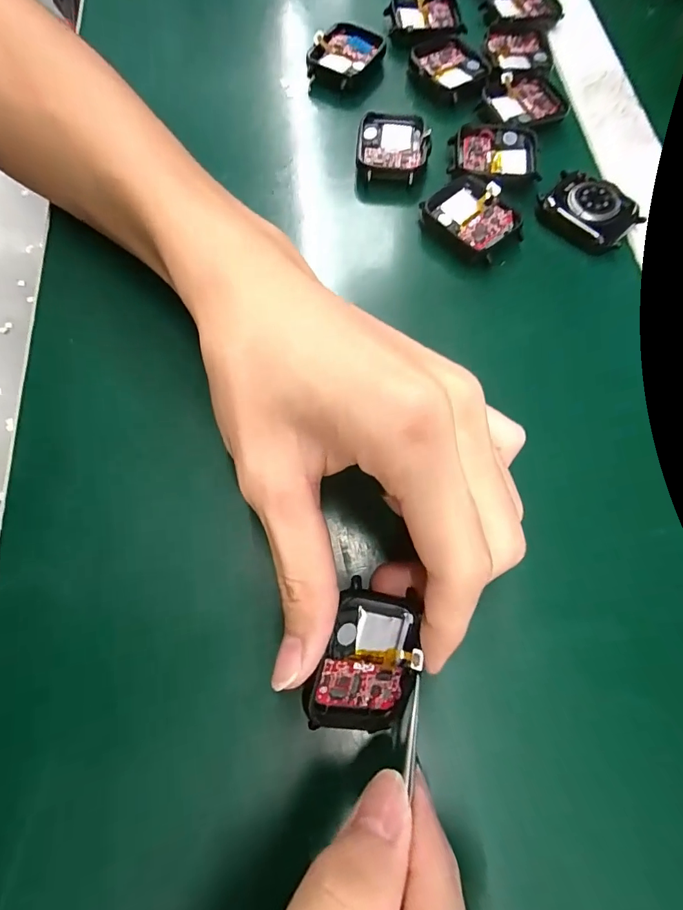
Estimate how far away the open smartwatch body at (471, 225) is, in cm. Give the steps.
Opposite edges: (439, 190), (491, 262)
Actual span ≈ 4.4 cm
Apparent span = √((491 − 439)² + (262 − 190)²) = 89 px
Focal length ≈ 420 px
Depth = focal length × actual span / apparent span = 420 × 4.4 / 89 = 20.8 cm
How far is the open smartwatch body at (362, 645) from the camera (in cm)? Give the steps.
Opposite edges: (393, 596), (341, 729)
Actual span ≈ 4.8 cm
Apparent span = √((393 − 341)² + (729 − 596)²) = 143 px
Depth = focal length × actual span / apparent span = 420 × 4.8 / 143 = 14.1 cm
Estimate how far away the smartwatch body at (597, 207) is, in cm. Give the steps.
Opposite edges: (556, 183), (623, 240)
Actual span ≈ 4.5 cm
Apparent span = √((623 − 556)² + (240 − 183)²) = 88 px
Depth = focal length × actual span / apparent span = 420 × 4.5 / 88 = 21.5 cm
